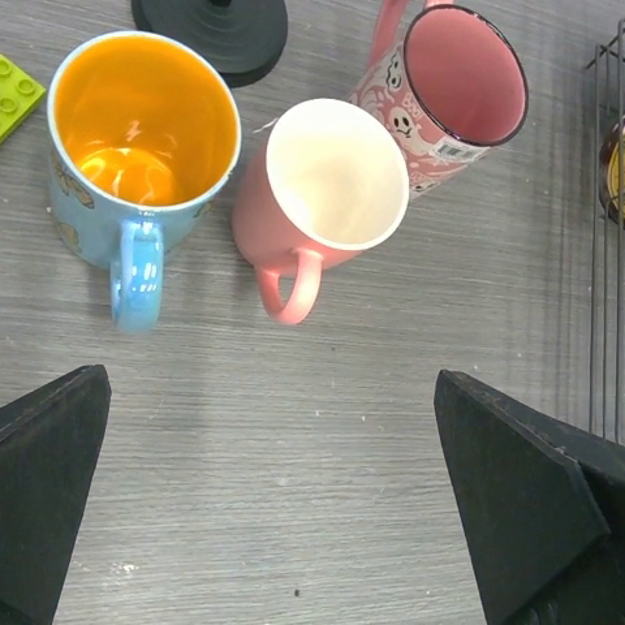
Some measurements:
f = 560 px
Would a right-to-left scan of this photo reach the pink mug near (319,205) before the blue handle? Return JSON. Answer: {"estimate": "yes"}
In image pixel coordinates, with x growing rightward, does the pink mug have a larger x value than the blue handle? Return JSON. Answer: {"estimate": "yes"}
Suppose the pink mug and the blue handle were aligned directly in front of the lens, one behind the other. Which would be hidden, the blue handle or the pink mug? Return JSON. Answer: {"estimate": "the pink mug"}
